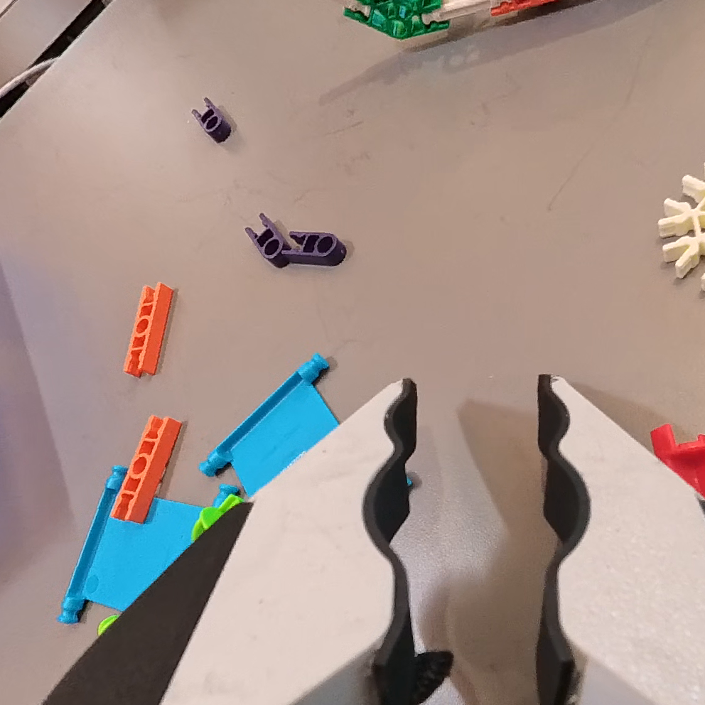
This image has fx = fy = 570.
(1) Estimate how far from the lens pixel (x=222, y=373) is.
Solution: 22.4 cm
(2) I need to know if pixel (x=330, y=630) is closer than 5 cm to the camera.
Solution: no
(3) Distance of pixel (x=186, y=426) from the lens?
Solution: 22.3 cm
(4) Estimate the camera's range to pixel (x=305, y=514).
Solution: 9.2 cm
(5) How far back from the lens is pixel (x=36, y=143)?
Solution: 38.4 cm
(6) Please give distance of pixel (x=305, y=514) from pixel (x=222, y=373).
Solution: 13.9 cm
